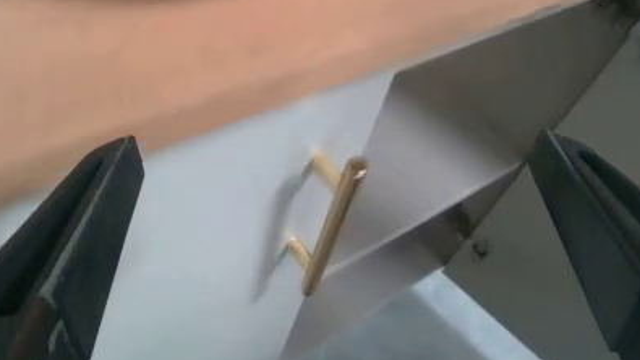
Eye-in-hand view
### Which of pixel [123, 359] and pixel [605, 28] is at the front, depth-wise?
Pixel [123, 359].

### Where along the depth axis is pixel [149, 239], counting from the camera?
~270 millimeters.

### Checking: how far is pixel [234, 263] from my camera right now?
~359 millimeters.

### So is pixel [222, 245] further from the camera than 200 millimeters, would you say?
Yes.

